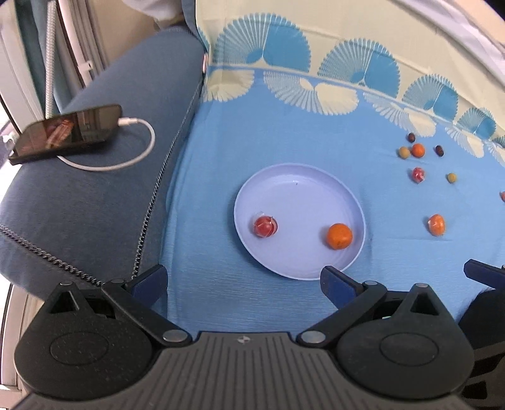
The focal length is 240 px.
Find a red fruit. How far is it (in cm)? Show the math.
Position in the image: (265, 225)
Edges: (253, 226), (277, 226)
Size in the image = 277 − 253 = 24 px
Physical size ≈ 3.3 cm
Distance = focal length × physical size / size in the image = 240 × 3.3 / 24 = 33.0 cm
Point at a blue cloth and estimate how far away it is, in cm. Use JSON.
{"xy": [218, 288], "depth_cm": 28.6}
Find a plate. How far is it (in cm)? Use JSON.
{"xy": [305, 200], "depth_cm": 36.3}
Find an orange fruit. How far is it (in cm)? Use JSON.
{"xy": [339, 237], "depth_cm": 30.5}
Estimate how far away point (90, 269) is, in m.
0.180
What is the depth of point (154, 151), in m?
0.312
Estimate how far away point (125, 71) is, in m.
0.316
